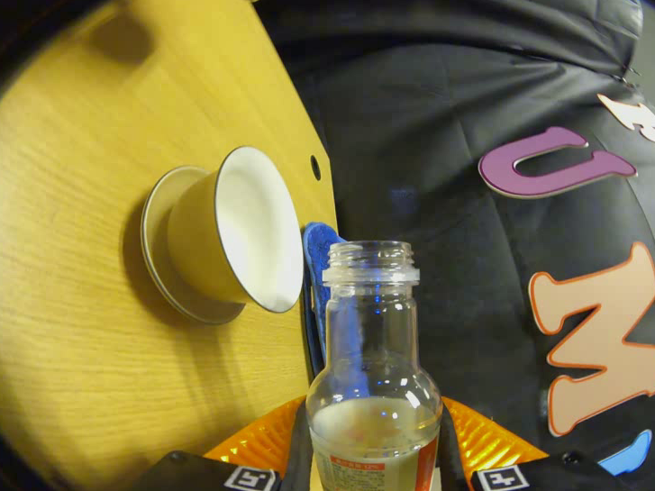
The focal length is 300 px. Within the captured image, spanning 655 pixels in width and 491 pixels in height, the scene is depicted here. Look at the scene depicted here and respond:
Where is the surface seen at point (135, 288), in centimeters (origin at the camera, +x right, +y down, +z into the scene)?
(-11.9, 2.6, 14.7)

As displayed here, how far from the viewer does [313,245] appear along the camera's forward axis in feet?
1.304

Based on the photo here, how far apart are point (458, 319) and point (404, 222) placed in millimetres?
256

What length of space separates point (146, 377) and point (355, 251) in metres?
0.146

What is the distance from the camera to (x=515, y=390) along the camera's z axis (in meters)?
0.382

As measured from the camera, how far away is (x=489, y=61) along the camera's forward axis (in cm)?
68.1

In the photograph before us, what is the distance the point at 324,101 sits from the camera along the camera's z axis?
74.0cm

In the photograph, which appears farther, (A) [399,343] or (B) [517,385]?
(B) [517,385]

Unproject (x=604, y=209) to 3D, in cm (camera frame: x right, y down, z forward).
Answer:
(61.0, -11.6, 42.2)

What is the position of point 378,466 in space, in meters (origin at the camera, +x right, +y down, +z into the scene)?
(0.016, 0.106, 0.087)

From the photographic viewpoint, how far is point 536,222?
1.590 ft

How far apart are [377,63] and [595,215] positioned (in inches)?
30.08

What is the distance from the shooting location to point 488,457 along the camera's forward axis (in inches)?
2.55

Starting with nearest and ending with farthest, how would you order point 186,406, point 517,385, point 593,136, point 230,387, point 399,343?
point 399,343 → point 186,406 → point 230,387 → point 517,385 → point 593,136

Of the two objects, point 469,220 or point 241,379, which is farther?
point 469,220

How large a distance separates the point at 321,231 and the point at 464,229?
12.09 inches

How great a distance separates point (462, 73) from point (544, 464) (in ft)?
3.351

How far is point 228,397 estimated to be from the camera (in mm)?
185

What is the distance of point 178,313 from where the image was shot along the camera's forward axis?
17.4cm

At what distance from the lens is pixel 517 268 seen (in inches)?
18.58

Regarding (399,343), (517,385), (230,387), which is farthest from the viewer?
(517,385)

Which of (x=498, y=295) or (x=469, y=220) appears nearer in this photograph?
(x=498, y=295)

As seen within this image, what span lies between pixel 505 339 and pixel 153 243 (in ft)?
1.815
